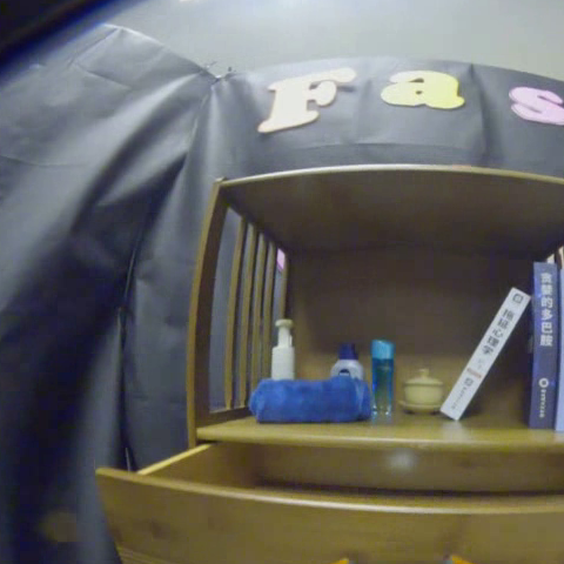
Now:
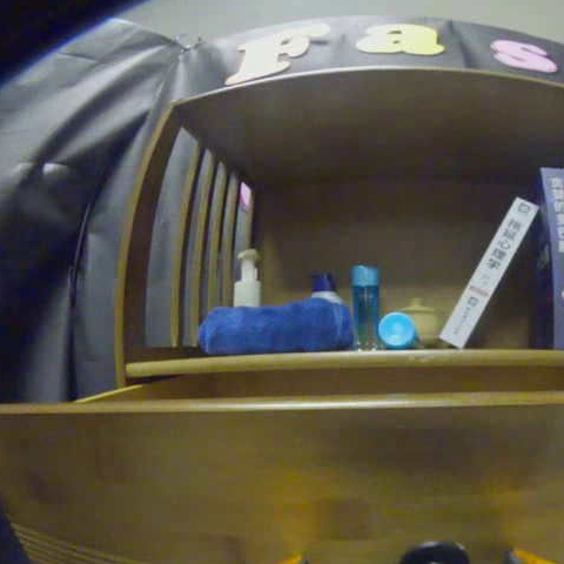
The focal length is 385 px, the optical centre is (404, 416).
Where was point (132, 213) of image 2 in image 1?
[195, 292]
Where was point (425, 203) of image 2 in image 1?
[438, 278]
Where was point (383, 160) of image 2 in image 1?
[403, 239]
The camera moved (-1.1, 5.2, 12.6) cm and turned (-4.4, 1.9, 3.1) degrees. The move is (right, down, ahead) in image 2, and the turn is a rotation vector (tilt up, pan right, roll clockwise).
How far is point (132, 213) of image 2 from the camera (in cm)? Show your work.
In image 1: (195, 292)
Lens distortion: too large to triangulate
Estimated depth ≈ 25.0 cm
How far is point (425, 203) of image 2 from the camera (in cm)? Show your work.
In image 1: (438, 278)
Lens distortion: too large to triangulate
Estimated depth ≈ 58.9 cm
